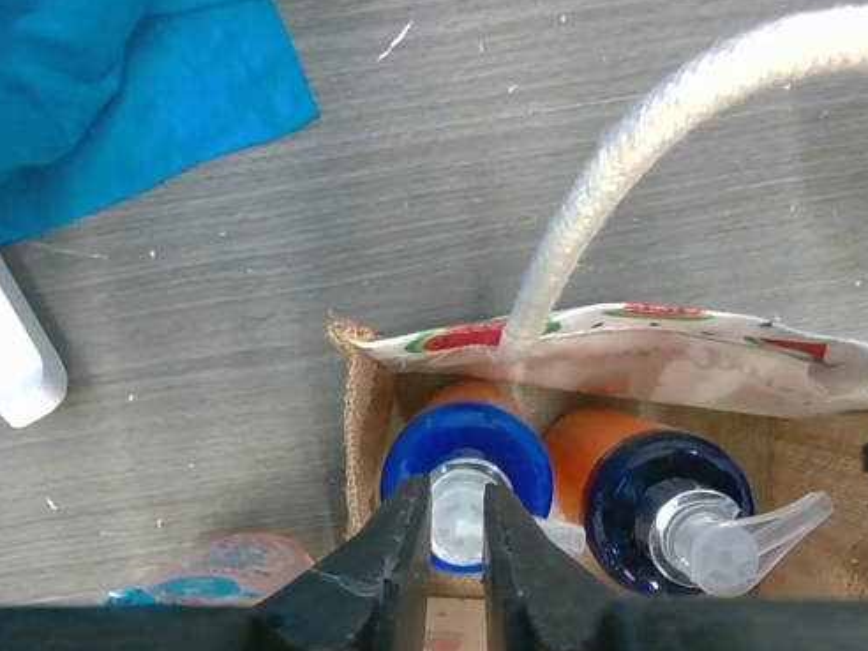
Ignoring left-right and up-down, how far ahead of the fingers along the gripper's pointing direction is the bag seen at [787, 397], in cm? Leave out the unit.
10.9
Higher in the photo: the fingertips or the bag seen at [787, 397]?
the bag seen at [787, 397]
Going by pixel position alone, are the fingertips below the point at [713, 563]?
no
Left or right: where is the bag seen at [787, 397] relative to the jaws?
right
